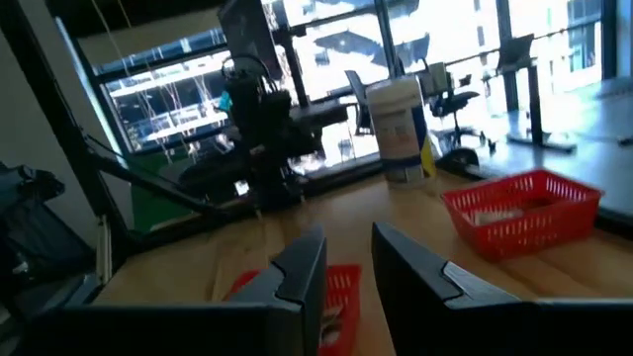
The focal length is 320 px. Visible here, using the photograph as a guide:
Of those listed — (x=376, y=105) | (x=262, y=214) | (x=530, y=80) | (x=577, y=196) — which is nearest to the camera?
(x=577, y=196)

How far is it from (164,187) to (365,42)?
282.3 cm

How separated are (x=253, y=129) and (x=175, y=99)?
291.4 cm

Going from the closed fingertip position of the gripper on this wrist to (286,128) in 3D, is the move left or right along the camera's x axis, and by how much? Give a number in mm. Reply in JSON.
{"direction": "left", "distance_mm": 80}

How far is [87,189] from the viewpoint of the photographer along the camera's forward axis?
66.3 cm

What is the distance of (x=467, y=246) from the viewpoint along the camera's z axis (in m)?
0.425

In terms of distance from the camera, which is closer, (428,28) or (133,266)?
(133,266)

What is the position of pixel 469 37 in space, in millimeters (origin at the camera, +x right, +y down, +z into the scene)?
(1484, -1438, 3240)

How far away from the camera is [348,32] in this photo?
9.976 ft

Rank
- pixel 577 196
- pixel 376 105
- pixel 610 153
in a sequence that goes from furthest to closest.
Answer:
1. pixel 610 153
2. pixel 376 105
3. pixel 577 196

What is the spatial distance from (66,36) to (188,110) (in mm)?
1164

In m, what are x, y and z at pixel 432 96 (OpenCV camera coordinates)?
(0.838, -0.628, 2.456)

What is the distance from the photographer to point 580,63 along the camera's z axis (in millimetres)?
3663

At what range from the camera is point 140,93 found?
3.050m

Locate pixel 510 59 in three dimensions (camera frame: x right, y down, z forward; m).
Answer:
(1.625, -1.027, 2.756)

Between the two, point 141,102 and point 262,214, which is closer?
point 262,214

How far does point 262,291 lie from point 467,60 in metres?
3.793

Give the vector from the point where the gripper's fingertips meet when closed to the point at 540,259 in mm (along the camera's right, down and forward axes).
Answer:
(238, 75, 254)

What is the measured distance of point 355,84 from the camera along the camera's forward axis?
285.4 centimetres

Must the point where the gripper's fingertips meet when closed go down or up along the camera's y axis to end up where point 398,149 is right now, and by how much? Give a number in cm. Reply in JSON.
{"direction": "up", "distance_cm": 7.5}

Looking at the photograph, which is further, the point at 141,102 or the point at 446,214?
the point at 141,102

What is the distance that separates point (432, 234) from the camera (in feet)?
1.565

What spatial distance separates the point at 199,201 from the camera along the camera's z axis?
0.742 m

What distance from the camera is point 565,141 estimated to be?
2895 mm

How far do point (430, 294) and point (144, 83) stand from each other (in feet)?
11.740

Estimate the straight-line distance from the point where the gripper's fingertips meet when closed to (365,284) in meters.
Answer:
0.324

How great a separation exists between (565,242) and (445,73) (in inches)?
91.32
